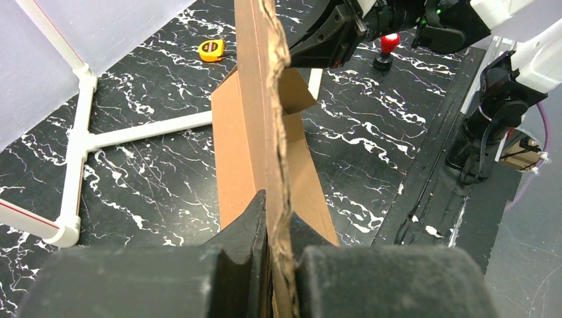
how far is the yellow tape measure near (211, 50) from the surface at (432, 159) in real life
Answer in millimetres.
~532 millimeters
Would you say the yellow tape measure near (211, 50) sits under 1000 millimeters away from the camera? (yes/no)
Yes
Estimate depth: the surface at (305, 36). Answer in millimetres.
~378 millimeters
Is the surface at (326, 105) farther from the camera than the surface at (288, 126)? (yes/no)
Yes
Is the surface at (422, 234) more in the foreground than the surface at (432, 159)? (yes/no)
Yes
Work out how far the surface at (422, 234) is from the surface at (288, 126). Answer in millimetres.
~283 millimeters
